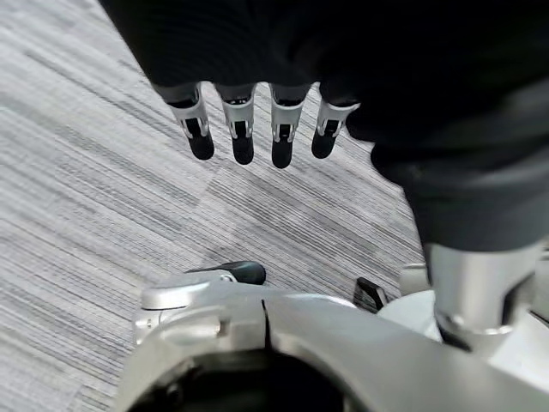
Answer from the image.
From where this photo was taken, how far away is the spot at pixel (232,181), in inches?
approximately 26.5 inches
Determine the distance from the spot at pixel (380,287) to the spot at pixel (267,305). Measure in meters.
approximately 0.625 meters
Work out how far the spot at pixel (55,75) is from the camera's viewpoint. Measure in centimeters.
approximately 62.5 centimeters
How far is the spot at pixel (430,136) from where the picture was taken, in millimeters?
approximately 54 millimeters
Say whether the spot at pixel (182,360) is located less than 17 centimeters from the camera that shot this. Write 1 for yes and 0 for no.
1
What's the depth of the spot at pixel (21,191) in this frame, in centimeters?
approximately 56.2 centimeters
